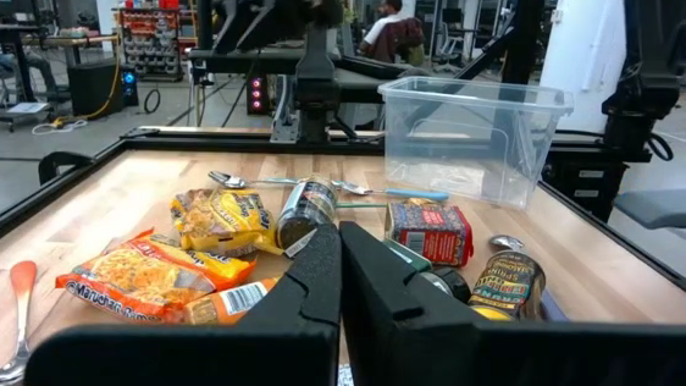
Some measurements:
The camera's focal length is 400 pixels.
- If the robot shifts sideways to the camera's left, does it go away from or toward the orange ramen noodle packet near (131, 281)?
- toward
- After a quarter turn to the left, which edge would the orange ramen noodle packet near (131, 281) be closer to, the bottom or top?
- bottom
